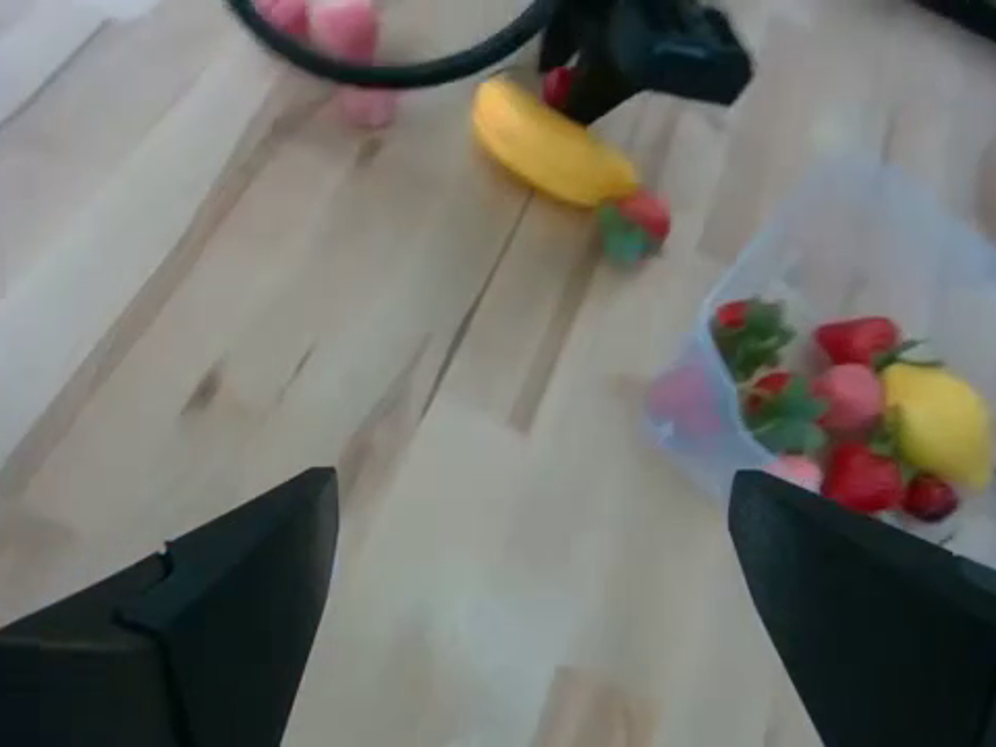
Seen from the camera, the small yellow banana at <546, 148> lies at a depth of three hundred twenty-six millimetres.
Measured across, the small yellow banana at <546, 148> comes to thirty-five millimetres.
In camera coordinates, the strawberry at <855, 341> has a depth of three hundred eleven millimetres.
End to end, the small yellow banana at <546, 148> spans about eighty-five millimetres.
